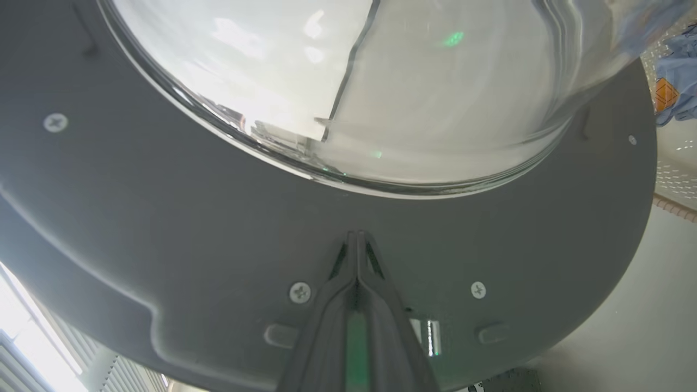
Looking at the spot at pixel x=648, y=293 and the spot at pixel x=598, y=344, what sits nearer the lens is the spot at pixel x=648, y=293.
Going straight from the spot at pixel x=584, y=375 to the spot at pixel x=625, y=316 covers 4.8 inches.
The distance from the camera to the spot at pixel x=596, y=358 comes out to 16.5 inches.
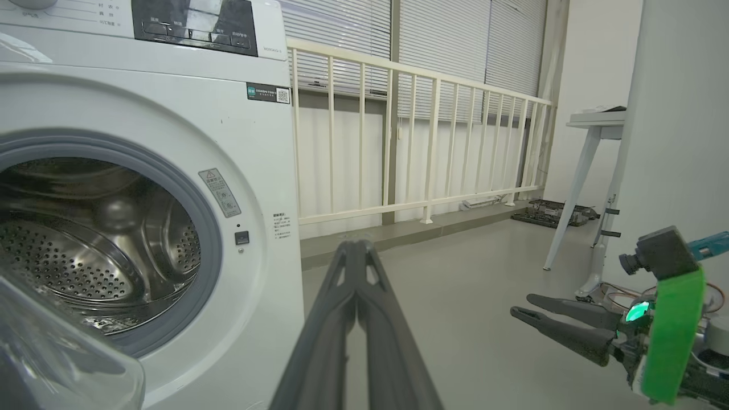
Looking at the spot at pixel x=294, y=247 and the spot at pixel x=417, y=175, what sits nearer the lens is the spot at pixel x=294, y=247.
Going straight from the spot at pixel x=574, y=52 to the spot at pixel x=422, y=145 covers 67.2 inches.
The distance from the camera to the spot at pixel x=422, y=145 comes out to 67.5 inches.
